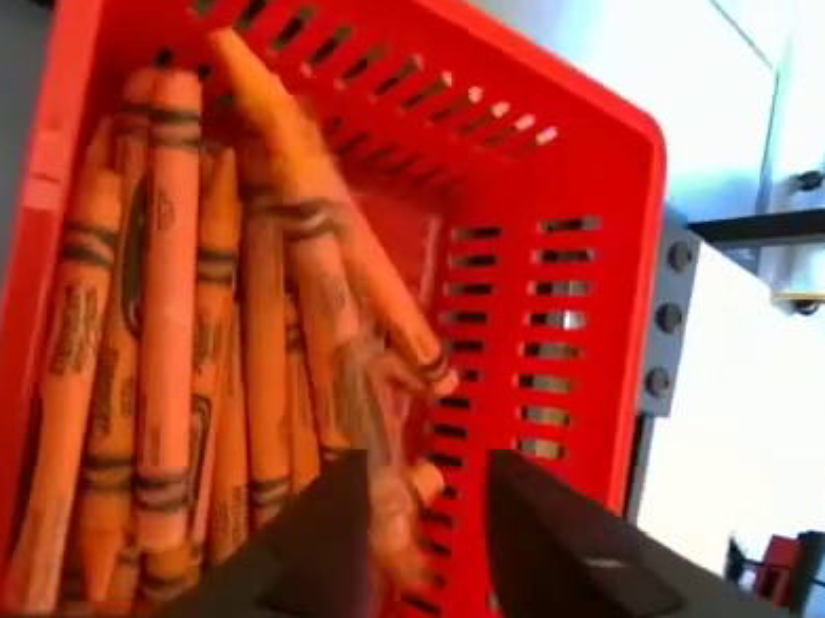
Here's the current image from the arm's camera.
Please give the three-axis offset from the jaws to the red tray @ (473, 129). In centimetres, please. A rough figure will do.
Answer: 1 cm to the right, 5 cm up and 5 cm forward, gripper frame.
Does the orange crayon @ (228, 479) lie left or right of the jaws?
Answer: The answer is left.
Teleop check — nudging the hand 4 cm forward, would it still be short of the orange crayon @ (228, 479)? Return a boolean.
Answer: False
